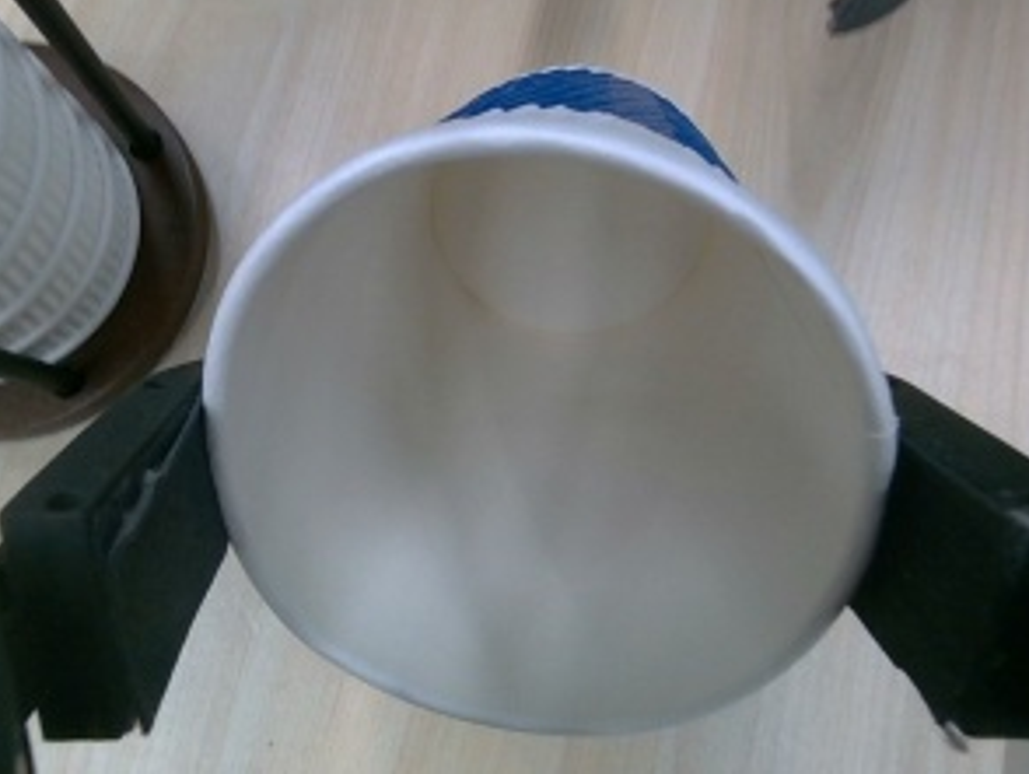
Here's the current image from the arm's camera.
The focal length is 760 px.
Prompt: I'd like the distance from the camera to the paper cup at 547,404. Use inches. Number only.
Response: 5.1

Prompt: i wonder if the paper cup at 547,404 is wider than 6 inches
Response: Nope

